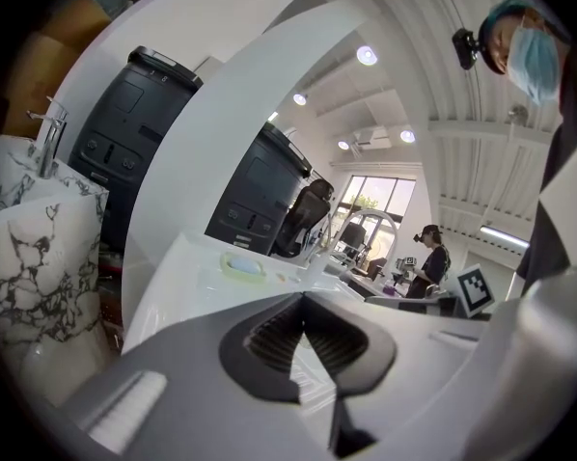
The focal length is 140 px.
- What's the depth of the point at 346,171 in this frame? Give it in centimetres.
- about 607.6 centimetres
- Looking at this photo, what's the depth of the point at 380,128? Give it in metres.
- about 3.957 metres
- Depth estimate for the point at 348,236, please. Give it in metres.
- about 2.874 metres
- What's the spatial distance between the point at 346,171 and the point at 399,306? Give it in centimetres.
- about 703.3 centimetres
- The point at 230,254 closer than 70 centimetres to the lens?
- yes
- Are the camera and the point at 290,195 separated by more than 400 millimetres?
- yes
